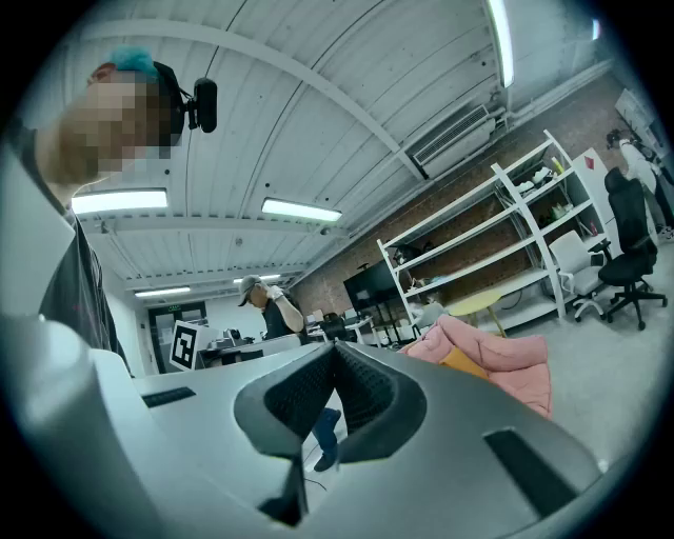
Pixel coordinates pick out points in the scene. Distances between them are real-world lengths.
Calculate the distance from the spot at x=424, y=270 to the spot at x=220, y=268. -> 14.9 feet
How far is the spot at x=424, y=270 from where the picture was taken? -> 8.9 feet
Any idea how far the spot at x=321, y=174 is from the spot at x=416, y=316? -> 8.2 feet
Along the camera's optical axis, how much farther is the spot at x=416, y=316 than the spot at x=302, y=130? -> 3.0 feet
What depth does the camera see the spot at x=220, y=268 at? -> 11.2 feet
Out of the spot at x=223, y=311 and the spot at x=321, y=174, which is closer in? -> the spot at x=321, y=174
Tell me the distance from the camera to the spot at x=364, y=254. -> 12.0 feet
